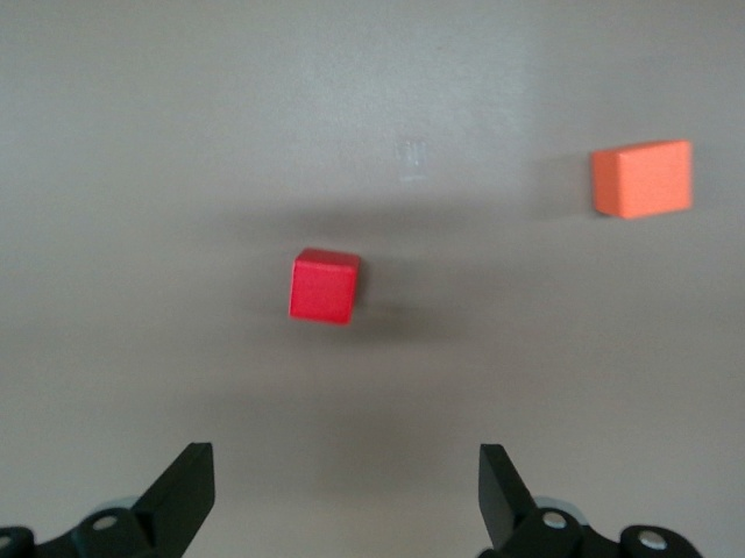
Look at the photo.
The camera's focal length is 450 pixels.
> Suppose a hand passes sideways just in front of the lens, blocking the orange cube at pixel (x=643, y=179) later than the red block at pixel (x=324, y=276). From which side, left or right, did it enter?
left
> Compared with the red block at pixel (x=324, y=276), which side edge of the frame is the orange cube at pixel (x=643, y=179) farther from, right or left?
left
